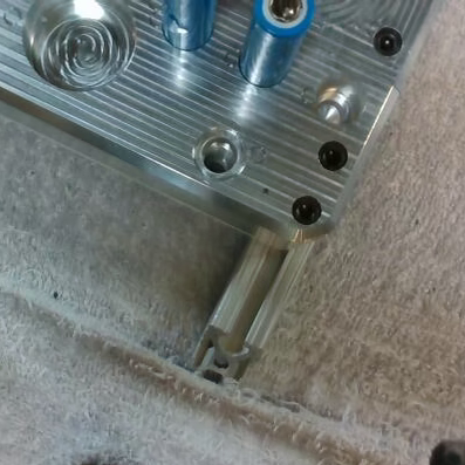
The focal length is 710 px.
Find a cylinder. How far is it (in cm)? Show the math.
Pixel: (280, 24)
Edge pixels: (247, 33), (298, 46)
Apparent size = sqrt((298 - 247)**2 + (46 - 33)**2) = 53 px
True size ~ 1.6 cm
Distance from the camera = focal length * true size / apparent size = 710 * 1.6 / 53 = 21.4 cm
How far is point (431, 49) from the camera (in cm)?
31.3
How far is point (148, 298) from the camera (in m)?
0.306
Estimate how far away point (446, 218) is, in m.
0.310
